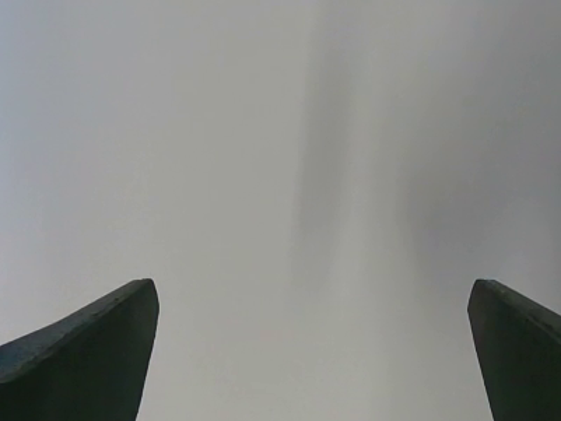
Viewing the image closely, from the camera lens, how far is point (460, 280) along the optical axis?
22.9 cm

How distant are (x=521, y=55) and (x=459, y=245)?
3.15 inches

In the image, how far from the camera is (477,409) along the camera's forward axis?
0.226m

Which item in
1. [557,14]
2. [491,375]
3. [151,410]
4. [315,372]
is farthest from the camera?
[151,410]

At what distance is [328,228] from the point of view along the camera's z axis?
266 mm

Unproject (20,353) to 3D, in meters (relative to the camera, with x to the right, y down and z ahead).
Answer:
(-0.044, 0.024, 0.092)

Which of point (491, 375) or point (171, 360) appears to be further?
point (171, 360)

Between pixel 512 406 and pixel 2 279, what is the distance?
1.391ft

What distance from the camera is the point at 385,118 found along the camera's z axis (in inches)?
9.81

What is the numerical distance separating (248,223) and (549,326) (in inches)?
8.18

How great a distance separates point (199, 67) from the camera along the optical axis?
0.312 meters

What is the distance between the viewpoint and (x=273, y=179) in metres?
0.284

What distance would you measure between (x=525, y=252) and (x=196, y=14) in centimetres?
21.4

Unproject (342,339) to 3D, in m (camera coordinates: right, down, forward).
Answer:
(0.030, 0.063, 0.263)

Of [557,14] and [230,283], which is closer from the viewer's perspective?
[557,14]

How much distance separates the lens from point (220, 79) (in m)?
0.303

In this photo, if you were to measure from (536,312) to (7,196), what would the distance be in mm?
414

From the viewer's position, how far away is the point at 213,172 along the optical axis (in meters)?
0.307

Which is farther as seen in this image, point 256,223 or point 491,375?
point 256,223

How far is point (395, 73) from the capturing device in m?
0.247

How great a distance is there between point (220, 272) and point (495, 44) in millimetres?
180

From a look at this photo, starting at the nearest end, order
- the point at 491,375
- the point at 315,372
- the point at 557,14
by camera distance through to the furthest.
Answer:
the point at 491,375 < the point at 557,14 < the point at 315,372

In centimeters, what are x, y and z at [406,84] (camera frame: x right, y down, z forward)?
(5.6, -5.5, 24.4)
